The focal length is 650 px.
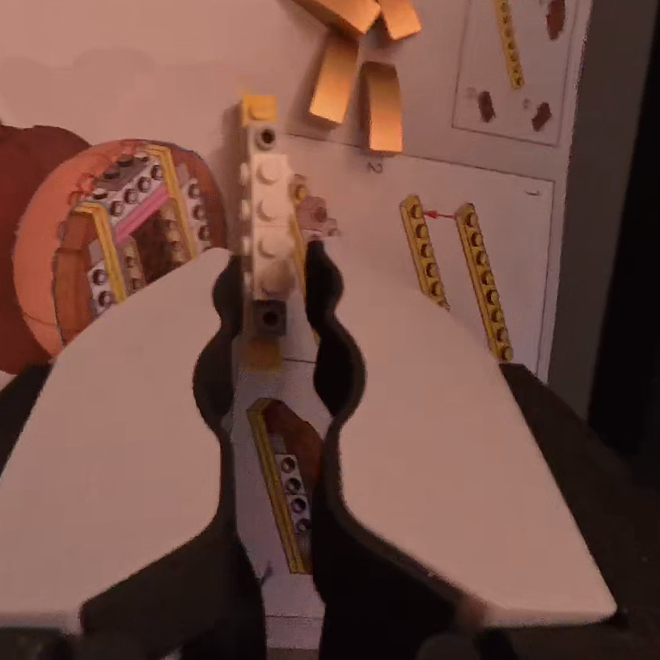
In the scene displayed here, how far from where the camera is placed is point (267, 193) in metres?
0.142

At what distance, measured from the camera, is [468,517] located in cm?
7.4

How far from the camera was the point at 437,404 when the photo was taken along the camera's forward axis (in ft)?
0.292

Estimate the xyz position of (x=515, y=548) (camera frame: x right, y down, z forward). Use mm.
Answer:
(19, 23, 72)

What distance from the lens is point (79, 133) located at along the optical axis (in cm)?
14.5

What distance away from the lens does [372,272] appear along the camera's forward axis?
0.380ft

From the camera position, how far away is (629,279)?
0.174 m

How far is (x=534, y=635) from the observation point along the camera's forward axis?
0.064 meters

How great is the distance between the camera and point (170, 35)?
15.0 cm

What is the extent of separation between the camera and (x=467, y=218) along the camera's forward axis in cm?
17.0
